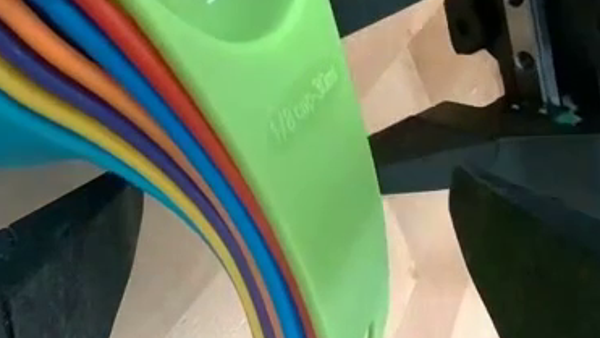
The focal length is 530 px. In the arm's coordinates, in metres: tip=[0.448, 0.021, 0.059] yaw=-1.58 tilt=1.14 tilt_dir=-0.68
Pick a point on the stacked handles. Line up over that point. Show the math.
Stacked handles: pixel (321, 201)
Going straight down, the gripper lands at: (116, 217)
Offset right in the image ≈ -0.008 m, after correcting for the viewing angle (in raw pixels, the point is right of the landing spot)
Offset up in the image ≈ -0.007 m, after correcting for the viewing angle (in raw pixels, the point is above the landing spot)
Image right, in the arm's axes = (cos(yaw), sin(yaw)) = (cos(-1.58), sin(-1.58)) = (-0.009, -1.000)
Image up, in the arm's axes = (-sin(yaw), cos(yaw)) = (1.000, -0.009)
Move = offset right × image right + offset up × image up = -0.008 × (-0.009, -1.000) + (-0.007) × (1.000, -0.009) = (-0.007, 0.008) m
New position = tip + move = (0.448, 0.021) + (-0.007, 0.008) = (0.441, 0.029) m
Length of the move = √((-0.007)² + 0.008²) = 0.011 m
Lined up before moving (within 0.02 m)? 0.011 < 0.02, so yes
